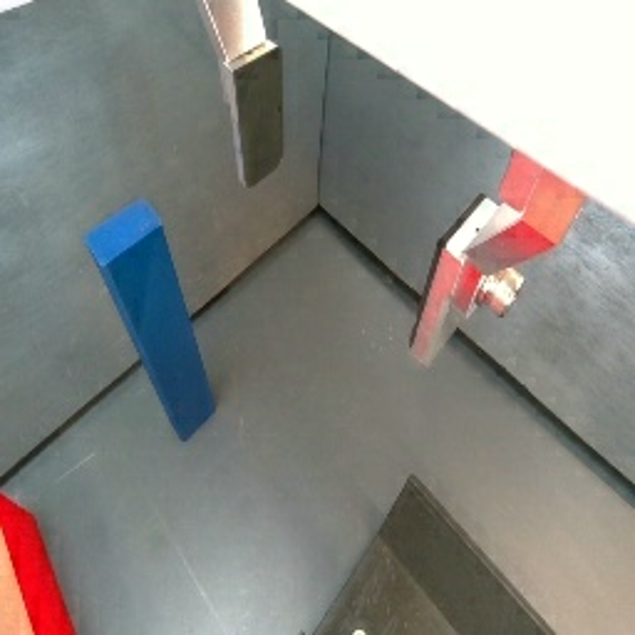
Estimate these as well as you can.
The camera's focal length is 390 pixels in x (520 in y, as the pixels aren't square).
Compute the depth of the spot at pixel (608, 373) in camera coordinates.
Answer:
It's about 28.3 centimeters away.
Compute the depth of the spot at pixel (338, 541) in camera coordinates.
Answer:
It's about 26.6 centimeters away.
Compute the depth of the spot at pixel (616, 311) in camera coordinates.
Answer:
It's about 28.2 centimeters away.
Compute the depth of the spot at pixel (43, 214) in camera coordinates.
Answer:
It's about 28.5 centimeters away.
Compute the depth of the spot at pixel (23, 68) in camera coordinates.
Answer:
It's about 27.6 centimeters away.
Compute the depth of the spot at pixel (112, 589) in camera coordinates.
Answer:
It's about 25.2 centimeters away.
